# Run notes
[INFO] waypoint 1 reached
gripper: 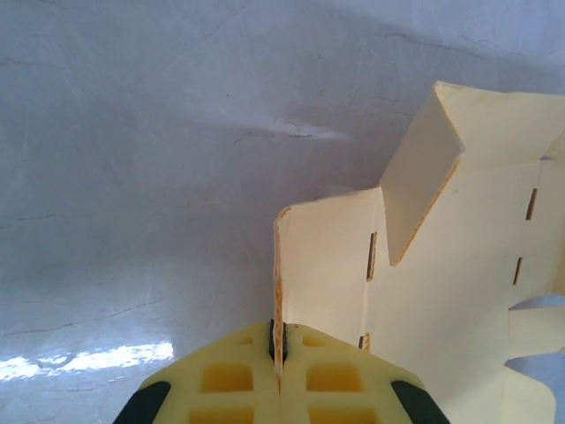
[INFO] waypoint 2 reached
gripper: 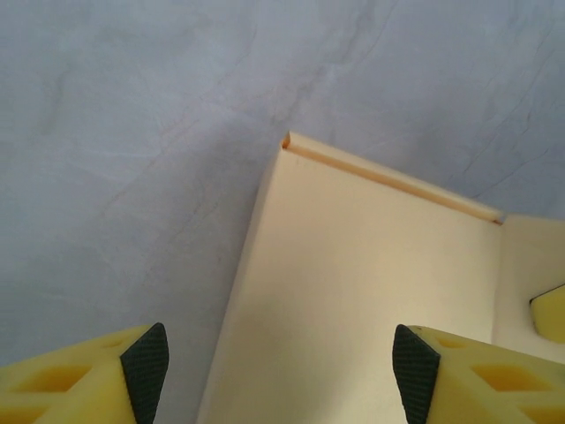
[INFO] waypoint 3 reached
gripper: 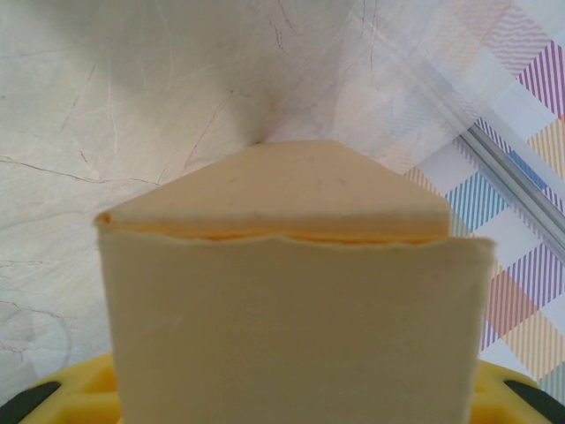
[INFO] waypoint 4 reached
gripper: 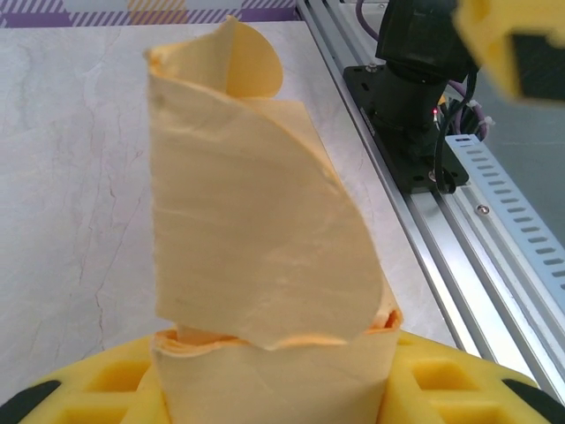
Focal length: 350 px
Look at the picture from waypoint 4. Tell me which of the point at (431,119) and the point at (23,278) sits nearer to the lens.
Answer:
the point at (23,278)
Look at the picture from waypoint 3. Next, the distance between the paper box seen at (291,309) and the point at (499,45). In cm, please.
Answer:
about 34.7 cm
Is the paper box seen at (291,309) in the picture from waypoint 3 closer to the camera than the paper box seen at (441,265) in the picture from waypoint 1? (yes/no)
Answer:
yes
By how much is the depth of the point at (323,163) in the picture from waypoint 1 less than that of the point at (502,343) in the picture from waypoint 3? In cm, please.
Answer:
48.6 cm
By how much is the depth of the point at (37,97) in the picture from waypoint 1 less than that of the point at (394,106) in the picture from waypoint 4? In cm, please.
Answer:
25.0 cm
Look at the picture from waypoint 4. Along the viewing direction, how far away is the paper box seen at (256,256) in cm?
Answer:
about 5.7 cm
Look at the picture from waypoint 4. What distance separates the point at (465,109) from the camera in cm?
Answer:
about 39.8 cm
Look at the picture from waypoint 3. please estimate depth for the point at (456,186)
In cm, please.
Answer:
about 69.4 cm
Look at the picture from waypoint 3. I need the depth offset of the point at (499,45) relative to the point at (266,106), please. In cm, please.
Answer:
about 14.0 cm
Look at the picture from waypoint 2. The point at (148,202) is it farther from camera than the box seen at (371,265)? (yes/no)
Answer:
yes
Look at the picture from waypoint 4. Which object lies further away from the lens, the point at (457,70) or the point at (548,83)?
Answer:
the point at (457,70)
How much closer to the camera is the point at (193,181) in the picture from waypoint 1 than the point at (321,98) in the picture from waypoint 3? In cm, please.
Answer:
6.0 cm
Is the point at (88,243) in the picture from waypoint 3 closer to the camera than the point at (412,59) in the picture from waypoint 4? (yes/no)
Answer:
yes
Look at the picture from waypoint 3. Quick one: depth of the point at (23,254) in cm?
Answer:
about 13.6 cm
